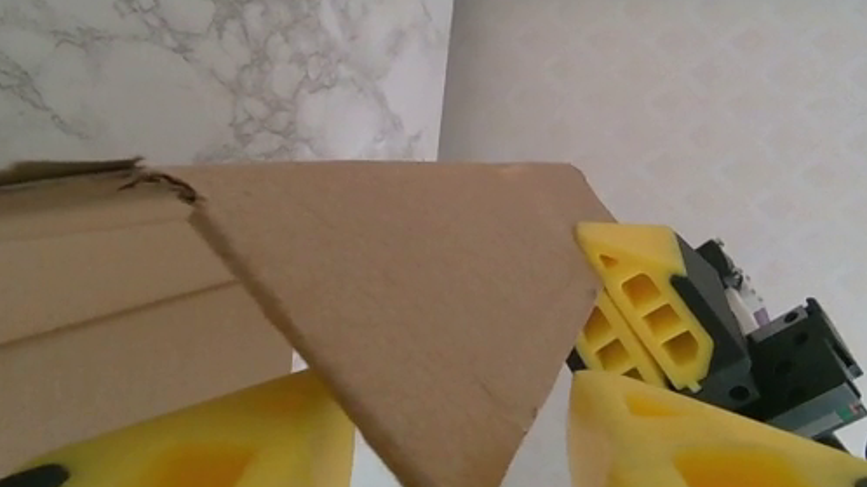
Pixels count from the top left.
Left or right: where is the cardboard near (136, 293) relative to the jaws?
left
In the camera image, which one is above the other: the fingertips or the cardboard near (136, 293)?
the cardboard near (136, 293)
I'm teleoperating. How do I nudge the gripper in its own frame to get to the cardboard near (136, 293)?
left 146 millimetres; down 115 millimetres; forward 168 millimetres
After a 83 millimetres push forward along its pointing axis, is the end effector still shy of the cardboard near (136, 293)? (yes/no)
yes
